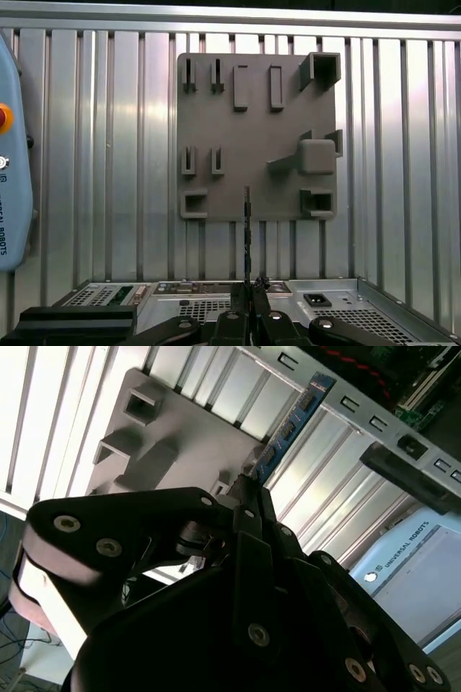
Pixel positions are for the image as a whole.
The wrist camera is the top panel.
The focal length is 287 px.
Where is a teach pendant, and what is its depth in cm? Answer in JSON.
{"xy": [11, 181], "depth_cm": 31.6}
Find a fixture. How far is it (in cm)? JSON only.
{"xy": [253, 143], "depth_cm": 36.9}
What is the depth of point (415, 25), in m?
0.396
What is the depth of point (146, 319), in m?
0.259
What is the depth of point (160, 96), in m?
0.369
